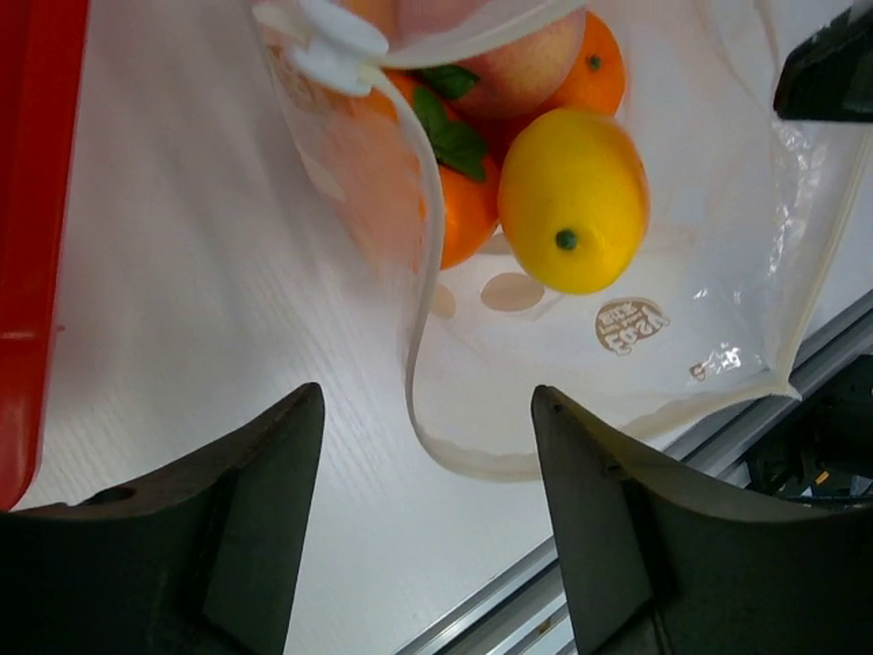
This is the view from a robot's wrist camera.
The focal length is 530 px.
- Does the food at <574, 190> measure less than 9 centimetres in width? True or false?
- True
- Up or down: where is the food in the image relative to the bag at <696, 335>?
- Up
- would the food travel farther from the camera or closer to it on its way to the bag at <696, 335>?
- Farther
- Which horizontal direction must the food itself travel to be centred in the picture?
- Left
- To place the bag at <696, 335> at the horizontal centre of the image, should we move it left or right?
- Left
